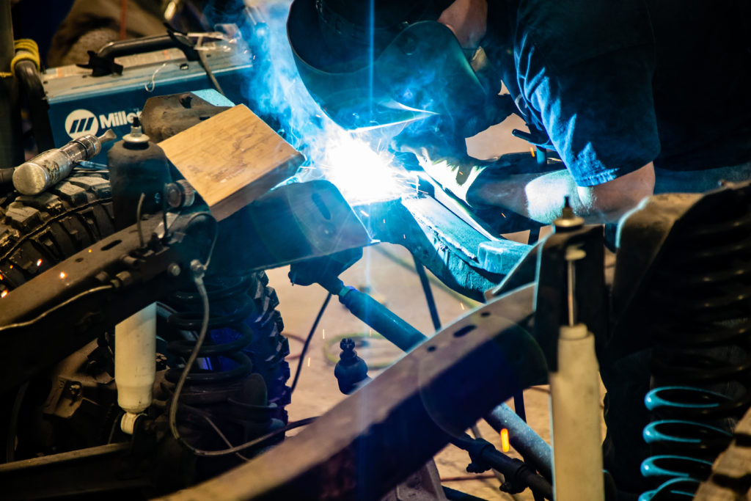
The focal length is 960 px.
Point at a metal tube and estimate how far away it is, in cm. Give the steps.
Pixel: (381, 318)
Endpoints: (339, 290), (418, 344)
Apparent size = √((418 − 339)² + (344 − 290)²) = 96 px
True size ≈ 19.9 cm
Distance = focal length × true size / apparent size = 960 × 19.9 / 96 = 199.0 cm
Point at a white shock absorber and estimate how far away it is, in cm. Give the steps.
Pixel: (136, 363)
Endpoints: (128, 432), (141, 310)
Apparent size = √((141 − 128)² + (432 − 310)²) = 123 px
True size ≈ 19.1 cm
Distance = focal length × true size / apparent size = 960 × 19.1 / 123 = 149.1 cm
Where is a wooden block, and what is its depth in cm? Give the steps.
Pixel: (231, 158)
Endpoints: (166, 155), (301, 161)
Apparent size = √((301 − 166)² + (161 − 155)²) = 135 px
True size ≈ 20.7 cm
Distance = focal length × true size / apparent size = 960 × 20.7 / 135 = 147.2 cm
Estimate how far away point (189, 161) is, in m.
1.491
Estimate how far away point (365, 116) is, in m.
2.054
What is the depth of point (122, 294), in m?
1.366
